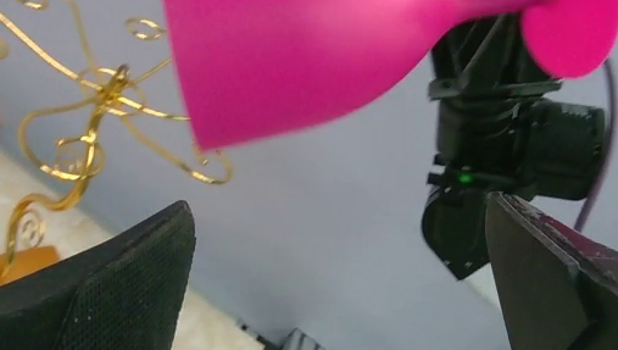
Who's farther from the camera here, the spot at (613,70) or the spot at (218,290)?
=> the spot at (218,290)
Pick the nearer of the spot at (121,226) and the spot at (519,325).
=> the spot at (519,325)
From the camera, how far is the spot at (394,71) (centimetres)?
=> 19.7 cm
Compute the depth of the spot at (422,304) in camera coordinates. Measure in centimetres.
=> 82.1 cm
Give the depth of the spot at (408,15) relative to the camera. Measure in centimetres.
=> 19.0 cm
